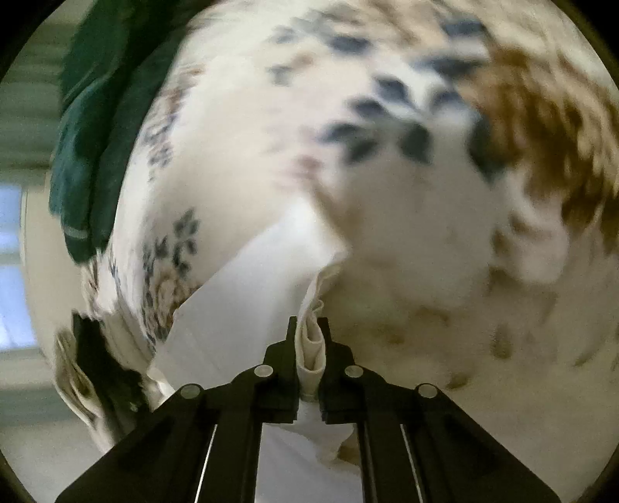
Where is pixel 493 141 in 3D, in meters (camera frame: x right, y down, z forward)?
(0.079, -0.053, 0.071)

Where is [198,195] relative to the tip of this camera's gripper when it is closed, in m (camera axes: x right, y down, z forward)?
(-0.093, -0.088, 0.037)

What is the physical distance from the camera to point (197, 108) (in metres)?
0.174

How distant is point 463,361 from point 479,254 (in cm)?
4.7

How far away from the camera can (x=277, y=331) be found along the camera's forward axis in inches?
4.82

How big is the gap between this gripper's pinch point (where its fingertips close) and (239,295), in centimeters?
4.8

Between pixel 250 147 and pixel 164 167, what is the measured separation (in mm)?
139

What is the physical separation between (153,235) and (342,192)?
22.0 centimetres

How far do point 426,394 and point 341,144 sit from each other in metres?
0.112

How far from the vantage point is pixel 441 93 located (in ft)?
0.261

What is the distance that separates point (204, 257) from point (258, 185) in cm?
7.0

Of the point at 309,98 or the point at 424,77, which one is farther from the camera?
the point at 309,98

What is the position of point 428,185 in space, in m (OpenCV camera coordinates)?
(0.049, -0.032, 0.088)

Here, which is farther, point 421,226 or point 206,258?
point 206,258

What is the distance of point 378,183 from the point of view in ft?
0.323

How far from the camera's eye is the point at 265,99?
0.429 ft

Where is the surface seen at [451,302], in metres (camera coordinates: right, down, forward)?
(0.057, 0.017, 0.085)

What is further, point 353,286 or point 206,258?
point 206,258

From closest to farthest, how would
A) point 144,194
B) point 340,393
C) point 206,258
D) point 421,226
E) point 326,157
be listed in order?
point 340,393, point 421,226, point 326,157, point 206,258, point 144,194

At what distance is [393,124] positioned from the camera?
0.093m

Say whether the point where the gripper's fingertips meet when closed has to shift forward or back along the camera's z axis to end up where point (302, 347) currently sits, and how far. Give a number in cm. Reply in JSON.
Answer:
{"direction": "back", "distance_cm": 4.2}

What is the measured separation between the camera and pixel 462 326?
0.082 m

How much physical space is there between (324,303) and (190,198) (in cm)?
14.2

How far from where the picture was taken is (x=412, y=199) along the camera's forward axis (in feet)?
0.300

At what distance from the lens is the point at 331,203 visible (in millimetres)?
110

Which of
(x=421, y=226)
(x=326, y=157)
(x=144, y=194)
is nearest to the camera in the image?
(x=421, y=226)

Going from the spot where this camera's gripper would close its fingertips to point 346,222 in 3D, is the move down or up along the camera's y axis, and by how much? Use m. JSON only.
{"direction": "up", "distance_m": 0.054}
